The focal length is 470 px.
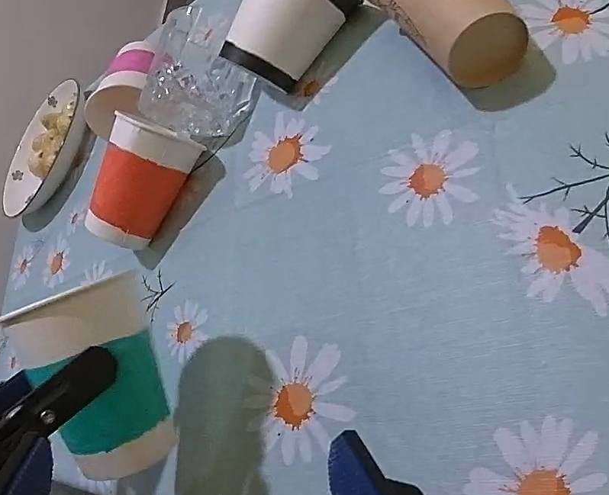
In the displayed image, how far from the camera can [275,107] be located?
32.4cm

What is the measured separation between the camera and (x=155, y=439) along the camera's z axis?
0.648 ft

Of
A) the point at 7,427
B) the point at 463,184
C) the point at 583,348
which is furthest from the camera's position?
the point at 463,184

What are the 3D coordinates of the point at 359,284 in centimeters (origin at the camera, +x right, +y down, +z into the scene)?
(2.8, 1.8, 23.7)

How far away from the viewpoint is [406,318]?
21.6cm

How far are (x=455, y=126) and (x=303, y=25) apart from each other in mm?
116

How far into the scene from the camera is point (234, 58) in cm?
28.5

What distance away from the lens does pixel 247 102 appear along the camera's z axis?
345 millimetres

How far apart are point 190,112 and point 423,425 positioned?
0.245 m

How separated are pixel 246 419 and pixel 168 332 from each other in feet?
0.320

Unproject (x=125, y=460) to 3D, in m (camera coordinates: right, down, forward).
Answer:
(-0.080, 0.098, 0.188)

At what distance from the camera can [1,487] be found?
0.071 meters

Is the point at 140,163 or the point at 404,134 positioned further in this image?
the point at 140,163

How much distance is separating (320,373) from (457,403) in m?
0.074

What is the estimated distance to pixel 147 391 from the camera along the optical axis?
0.650 feet

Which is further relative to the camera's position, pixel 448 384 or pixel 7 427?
pixel 448 384

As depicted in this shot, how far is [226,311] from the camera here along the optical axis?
0.285m

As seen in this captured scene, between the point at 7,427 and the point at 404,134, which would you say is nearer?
the point at 7,427

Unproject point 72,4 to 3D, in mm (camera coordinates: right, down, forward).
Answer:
(-591, -719, 1084)

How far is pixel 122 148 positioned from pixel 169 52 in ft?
0.271

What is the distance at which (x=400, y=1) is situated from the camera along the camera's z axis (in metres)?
0.216

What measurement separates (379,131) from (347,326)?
112 mm

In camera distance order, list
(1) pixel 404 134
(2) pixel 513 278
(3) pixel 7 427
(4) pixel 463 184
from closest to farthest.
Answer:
(3) pixel 7 427 → (2) pixel 513 278 → (4) pixel 463 184 → (1) pixel 404 134
